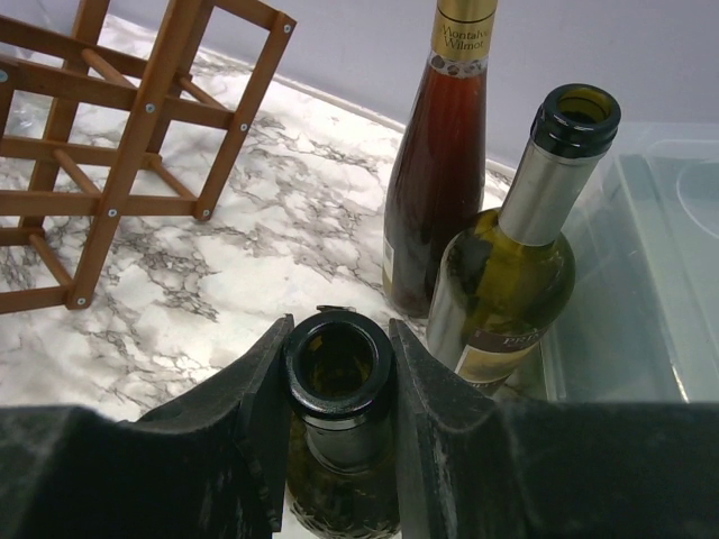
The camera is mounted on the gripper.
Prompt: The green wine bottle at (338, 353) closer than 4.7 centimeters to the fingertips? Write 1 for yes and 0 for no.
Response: 1

